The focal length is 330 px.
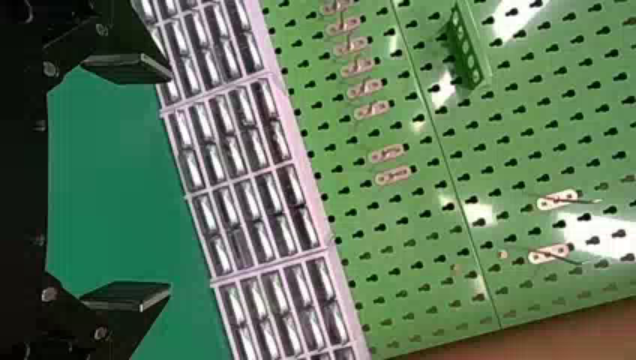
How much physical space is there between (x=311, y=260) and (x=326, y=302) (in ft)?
0.251

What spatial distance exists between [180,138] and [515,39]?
70.4cm

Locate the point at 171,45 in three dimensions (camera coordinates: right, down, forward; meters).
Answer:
(-0.278, -0.259, 0.605)

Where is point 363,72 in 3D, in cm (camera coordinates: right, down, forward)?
(9.7, -24.2, 70.9)

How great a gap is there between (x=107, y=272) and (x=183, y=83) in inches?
14.11

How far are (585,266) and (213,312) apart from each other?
2.398 feet

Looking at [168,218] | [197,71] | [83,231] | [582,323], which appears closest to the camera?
[83,231]

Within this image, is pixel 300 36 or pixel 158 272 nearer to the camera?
pixel 158 272

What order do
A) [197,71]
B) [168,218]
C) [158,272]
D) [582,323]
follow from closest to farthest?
[158,272]
[168,218]
[197,71]
[582,323]

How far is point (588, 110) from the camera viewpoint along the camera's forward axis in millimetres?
650

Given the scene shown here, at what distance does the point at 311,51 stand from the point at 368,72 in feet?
0.451

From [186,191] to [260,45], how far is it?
0.299 meters

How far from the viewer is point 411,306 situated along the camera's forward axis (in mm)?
694

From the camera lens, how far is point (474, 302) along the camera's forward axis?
2.224ft

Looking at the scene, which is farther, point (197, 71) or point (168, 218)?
point (197, 71)

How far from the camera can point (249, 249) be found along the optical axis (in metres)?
0.578

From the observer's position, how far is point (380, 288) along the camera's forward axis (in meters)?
0.703

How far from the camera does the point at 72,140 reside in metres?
0.417

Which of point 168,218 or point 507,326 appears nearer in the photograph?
point 168,218

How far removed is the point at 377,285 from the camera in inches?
27.72

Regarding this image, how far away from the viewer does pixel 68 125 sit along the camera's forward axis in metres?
0.418

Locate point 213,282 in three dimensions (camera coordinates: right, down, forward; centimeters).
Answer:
(-19.1, 18.0, 58.2)

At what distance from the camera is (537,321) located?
0.679m
